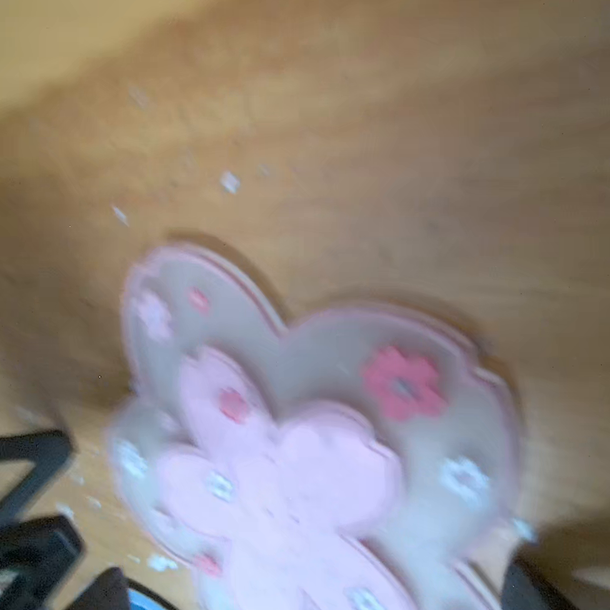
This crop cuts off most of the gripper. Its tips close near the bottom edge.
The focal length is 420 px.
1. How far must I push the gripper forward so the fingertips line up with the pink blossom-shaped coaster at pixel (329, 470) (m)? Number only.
0.026
